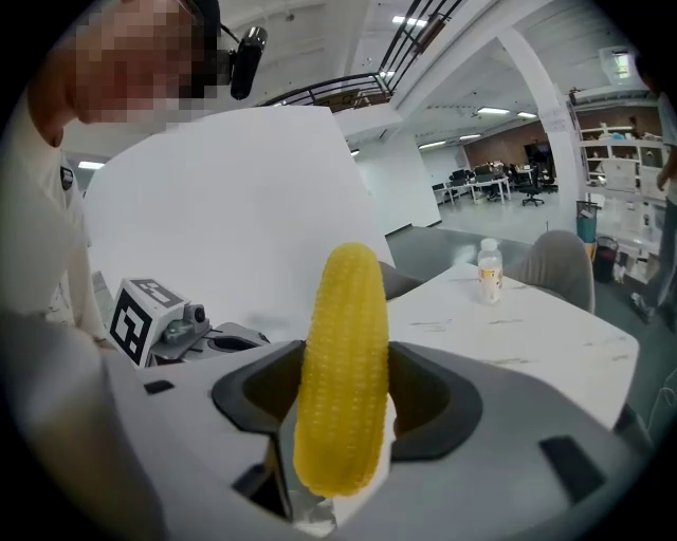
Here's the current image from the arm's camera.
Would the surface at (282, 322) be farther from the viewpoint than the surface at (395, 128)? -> nope
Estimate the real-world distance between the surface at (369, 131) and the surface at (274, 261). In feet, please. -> 9.9
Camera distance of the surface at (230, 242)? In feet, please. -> 4.0
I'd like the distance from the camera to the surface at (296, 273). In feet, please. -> 4.6
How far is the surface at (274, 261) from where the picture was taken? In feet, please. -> 4.4
